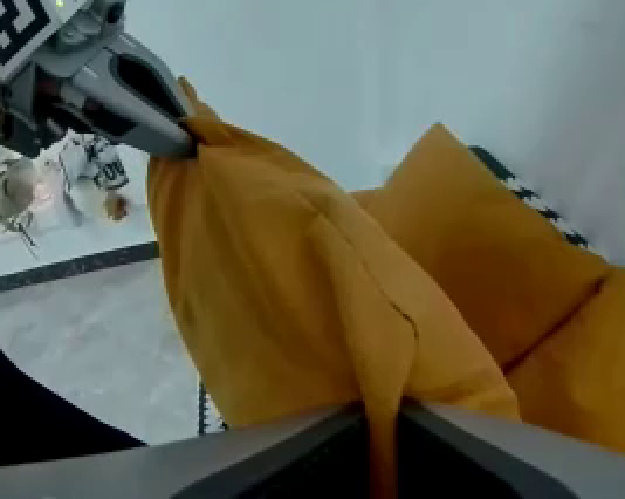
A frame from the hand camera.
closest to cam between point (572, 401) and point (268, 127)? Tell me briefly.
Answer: Should be point (572, 401).
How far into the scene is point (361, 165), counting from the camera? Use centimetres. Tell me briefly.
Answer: Roughly 149.0 cm.
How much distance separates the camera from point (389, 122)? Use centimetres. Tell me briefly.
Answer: Somewhere near 121.6 cm.
